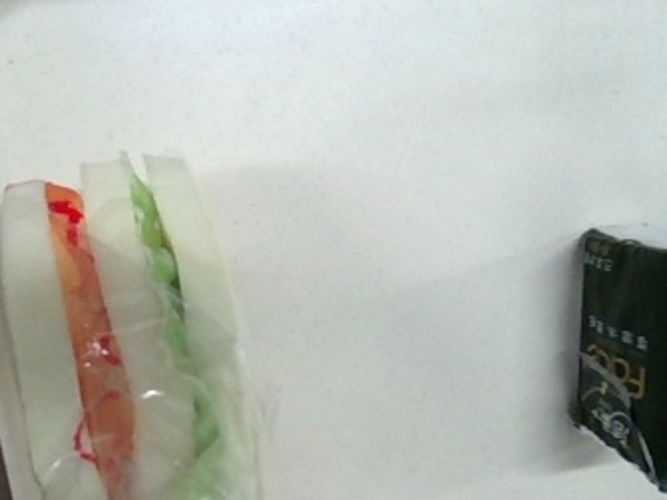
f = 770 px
Q1. Say the depth of the cream tray seen at [423, 148].
A1. 25.8 centimeters

Q2. How far apart are pixel [530, 485] and the cream tray seen at [423, 148] in real space, point to point?
A2. 13.1 centimeters

Q3. Report the depth value at the sandwich seen at [134, 445].
A3. 14.3 centimeters

Q4. How much distance separates the camera from pixel [218, 2]?
A4. 23.8 centimeters

Q5. Work out how far pixel [229, 64] is from the camera's viewpoint.
A5. 24.1 centimeters

